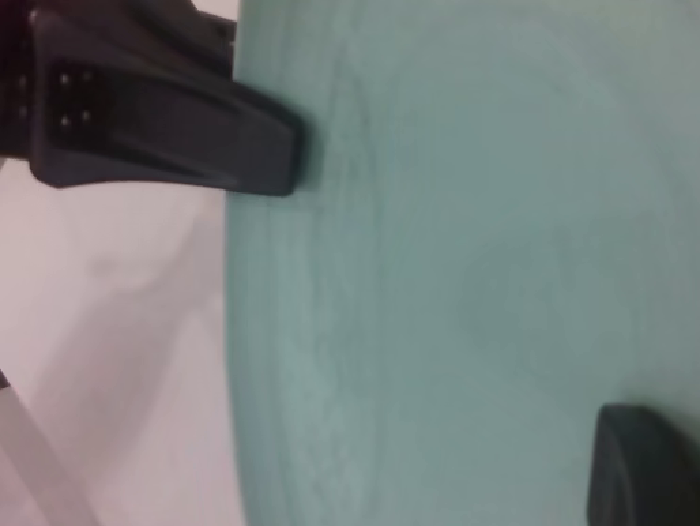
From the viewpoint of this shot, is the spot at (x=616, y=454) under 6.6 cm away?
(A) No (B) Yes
A
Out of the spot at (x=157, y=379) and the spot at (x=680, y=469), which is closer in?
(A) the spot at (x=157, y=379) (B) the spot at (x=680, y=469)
B
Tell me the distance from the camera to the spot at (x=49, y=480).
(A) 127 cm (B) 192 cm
A
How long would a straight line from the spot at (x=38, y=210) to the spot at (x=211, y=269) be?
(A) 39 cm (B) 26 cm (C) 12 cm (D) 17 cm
B
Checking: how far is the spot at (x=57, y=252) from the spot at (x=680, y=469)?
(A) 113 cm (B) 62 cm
B
